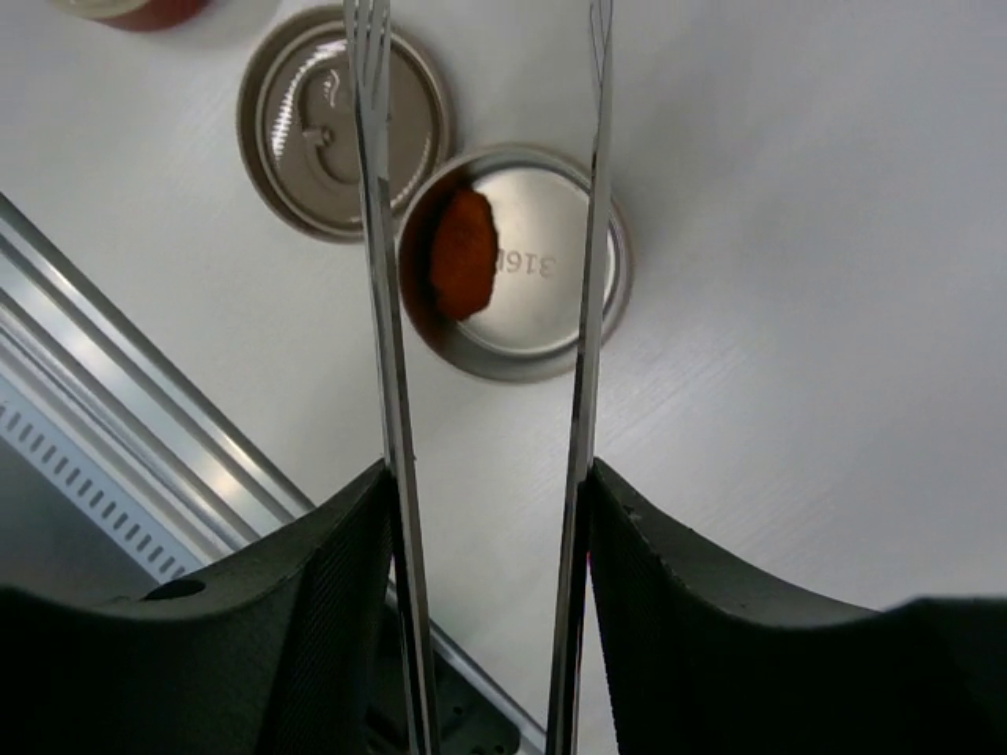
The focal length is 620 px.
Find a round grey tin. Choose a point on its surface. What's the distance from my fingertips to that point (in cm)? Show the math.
Where the fingertips would meet: pixel (487, 466), depth ≈ 14.9 cm
Round grey tin: pixel (523, 338), depth ≈ 34.5 cm
Ahead = object depth - fingertip depth = 34.5 - 14.9 = 19.6 cm
Right of the fingertips ≈ 1.5 cm
Down from the fingertips ≈ -4.5 cm
Straight-line distance = sqrt(ahead^2 + right^2 + down^2) = sqrt(19.6^2 + 1.5^2 + (-4.5)^2) = 20.2 cm
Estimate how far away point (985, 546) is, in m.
0.337
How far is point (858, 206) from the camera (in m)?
0.302
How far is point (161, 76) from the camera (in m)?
0.342
